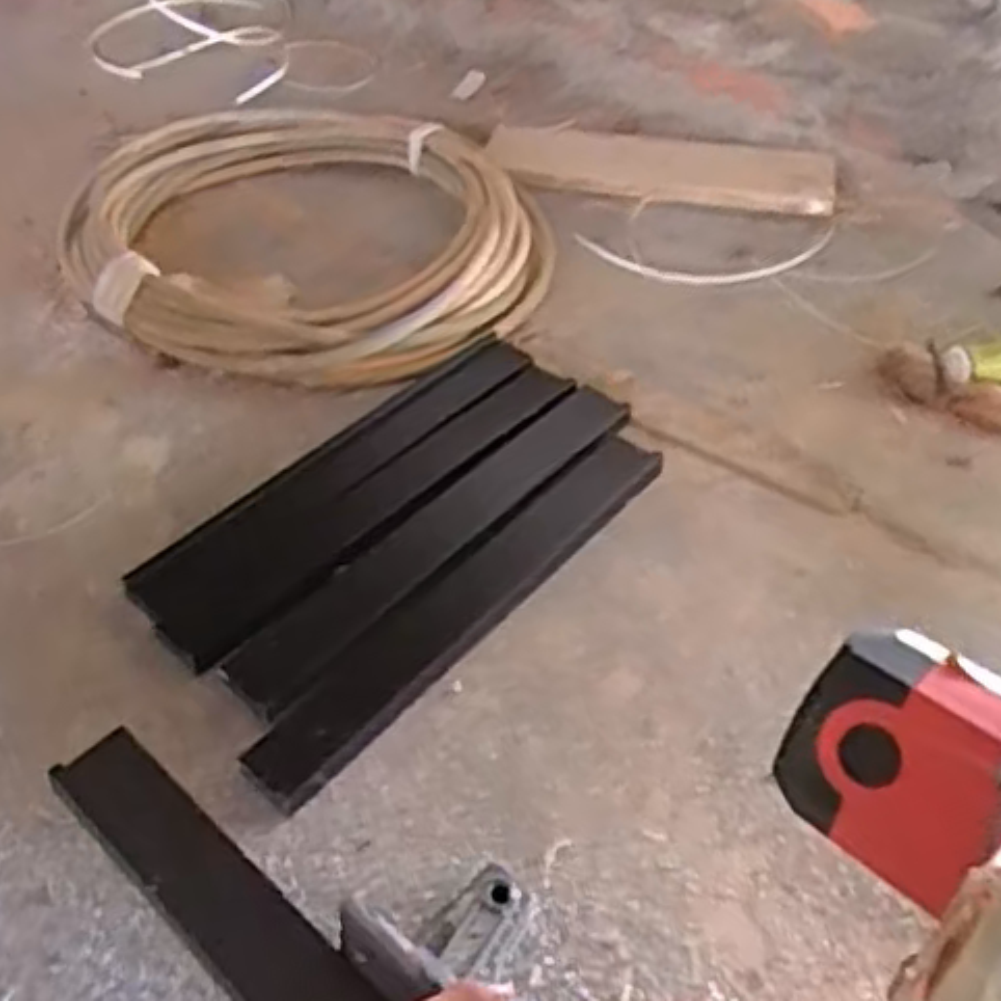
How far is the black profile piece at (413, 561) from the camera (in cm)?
83.1
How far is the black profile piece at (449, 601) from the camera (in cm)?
80.4
